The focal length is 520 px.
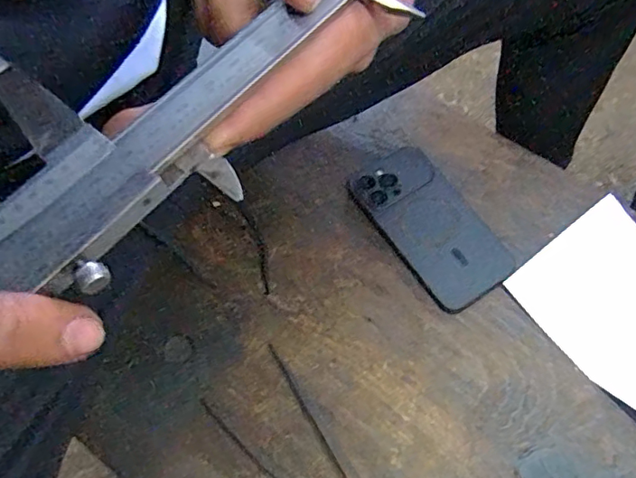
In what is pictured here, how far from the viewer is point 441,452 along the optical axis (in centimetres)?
39.0

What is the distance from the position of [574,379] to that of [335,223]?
0.255m

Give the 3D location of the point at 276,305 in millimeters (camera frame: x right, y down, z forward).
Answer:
(-34, 60, 460)

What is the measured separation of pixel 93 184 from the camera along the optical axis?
5.70 inches

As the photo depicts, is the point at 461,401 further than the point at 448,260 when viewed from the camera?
No

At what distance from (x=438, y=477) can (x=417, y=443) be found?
0.101 ft

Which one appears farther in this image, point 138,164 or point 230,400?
point 230,400

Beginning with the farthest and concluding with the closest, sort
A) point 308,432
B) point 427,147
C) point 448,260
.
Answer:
point 427,147
point 448,260
point 308,432

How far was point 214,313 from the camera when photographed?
18.01 inches

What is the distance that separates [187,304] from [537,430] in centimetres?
31.5

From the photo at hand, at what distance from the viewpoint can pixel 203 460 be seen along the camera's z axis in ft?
1.341

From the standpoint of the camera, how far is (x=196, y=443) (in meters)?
0.416

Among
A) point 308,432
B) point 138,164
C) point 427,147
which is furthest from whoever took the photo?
point 427,147

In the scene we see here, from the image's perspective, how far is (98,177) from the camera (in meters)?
0.146

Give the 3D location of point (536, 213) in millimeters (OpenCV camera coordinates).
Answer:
(211, -25, 481)

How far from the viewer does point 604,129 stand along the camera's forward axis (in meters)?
0.853

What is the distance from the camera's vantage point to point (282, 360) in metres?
0.435

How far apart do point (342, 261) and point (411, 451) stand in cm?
17.7

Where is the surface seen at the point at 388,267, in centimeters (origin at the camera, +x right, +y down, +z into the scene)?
(6.5, 2.7, 46.4)

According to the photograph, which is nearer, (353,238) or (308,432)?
(308,432)

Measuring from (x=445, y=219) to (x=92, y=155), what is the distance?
0.374 metres

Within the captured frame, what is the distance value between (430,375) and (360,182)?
0.195m

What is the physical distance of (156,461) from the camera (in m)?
0.411
